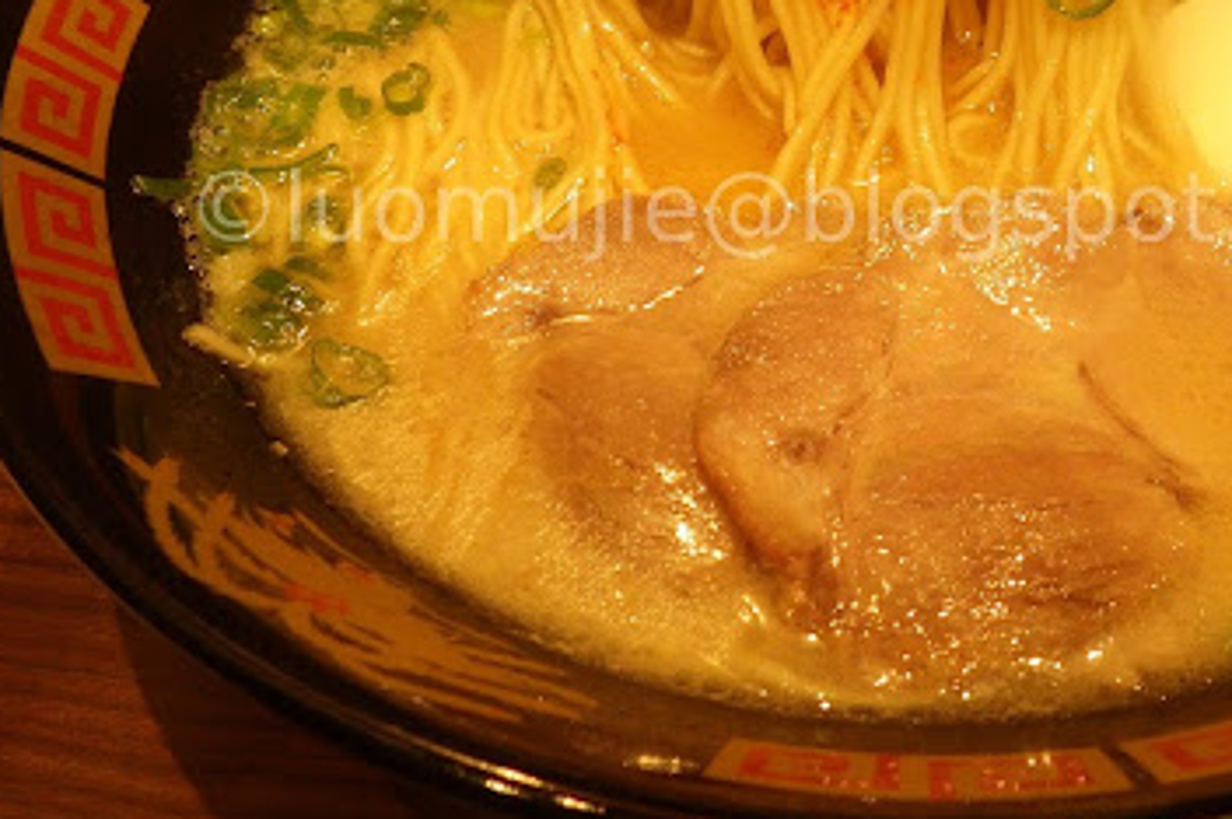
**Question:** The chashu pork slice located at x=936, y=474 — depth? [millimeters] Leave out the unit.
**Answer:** 217

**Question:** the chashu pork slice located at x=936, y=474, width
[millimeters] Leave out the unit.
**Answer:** 55

